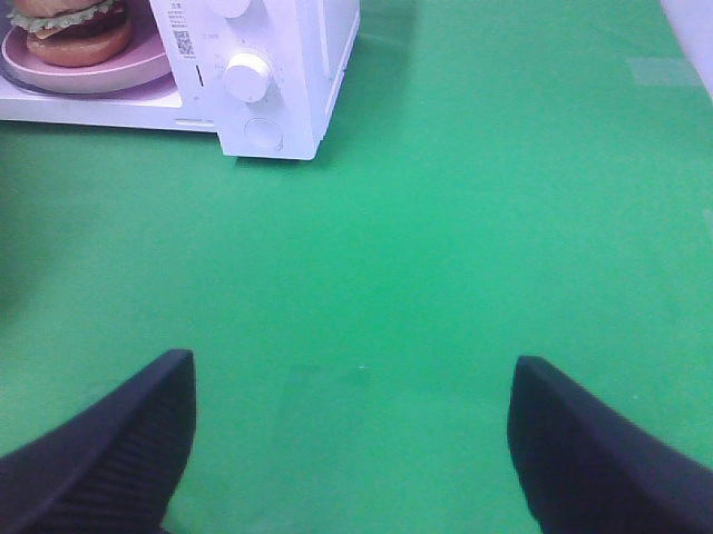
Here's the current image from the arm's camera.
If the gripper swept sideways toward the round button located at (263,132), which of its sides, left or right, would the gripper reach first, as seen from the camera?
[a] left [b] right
[b] right
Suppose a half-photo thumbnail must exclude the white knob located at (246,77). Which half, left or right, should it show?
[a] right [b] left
[a] right
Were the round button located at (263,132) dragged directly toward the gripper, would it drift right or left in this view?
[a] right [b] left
[a] right
